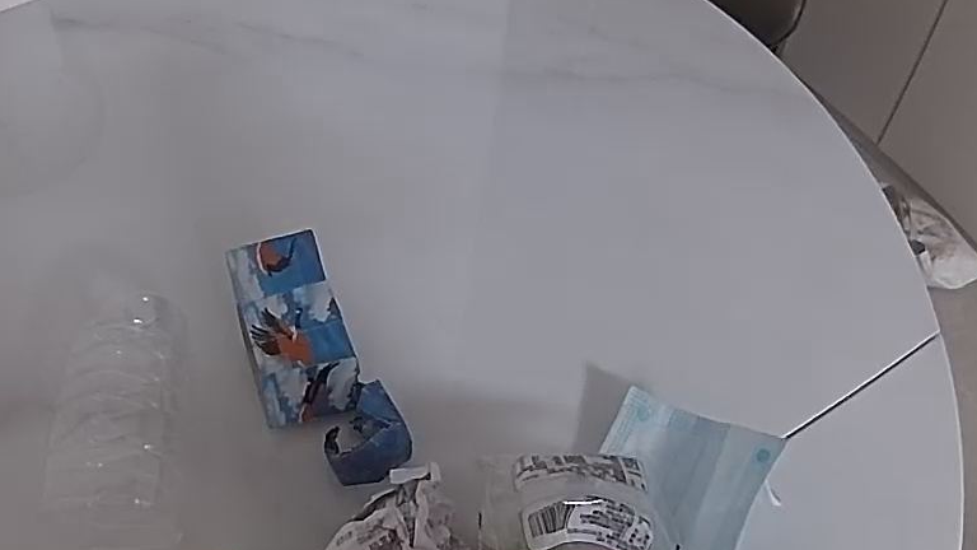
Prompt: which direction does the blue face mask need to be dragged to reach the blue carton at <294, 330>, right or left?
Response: left

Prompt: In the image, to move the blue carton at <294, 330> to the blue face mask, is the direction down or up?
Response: down

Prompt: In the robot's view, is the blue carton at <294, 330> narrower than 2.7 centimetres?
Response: No.

